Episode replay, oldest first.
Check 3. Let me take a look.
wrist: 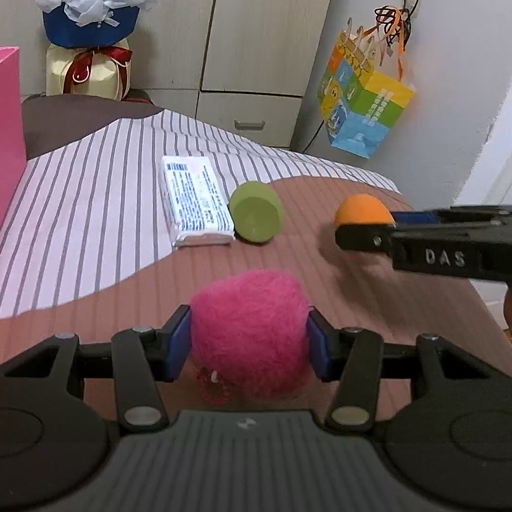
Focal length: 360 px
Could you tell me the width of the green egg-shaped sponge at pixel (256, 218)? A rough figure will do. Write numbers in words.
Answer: four centimetres
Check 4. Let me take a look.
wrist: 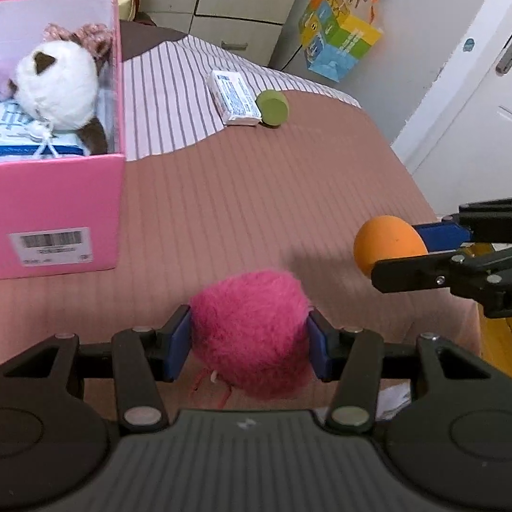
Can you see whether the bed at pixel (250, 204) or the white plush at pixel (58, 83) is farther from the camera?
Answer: the bed
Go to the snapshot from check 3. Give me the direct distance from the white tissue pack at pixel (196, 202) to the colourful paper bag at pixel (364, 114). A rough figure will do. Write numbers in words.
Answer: fifty-five centimetres
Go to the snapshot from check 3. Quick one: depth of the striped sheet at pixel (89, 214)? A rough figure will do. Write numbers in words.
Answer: twenty-four centimetres
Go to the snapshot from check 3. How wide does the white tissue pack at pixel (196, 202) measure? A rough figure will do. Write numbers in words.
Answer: five centimetres
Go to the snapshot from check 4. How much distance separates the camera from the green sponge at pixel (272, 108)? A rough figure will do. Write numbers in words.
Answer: thirty-nine centimetres
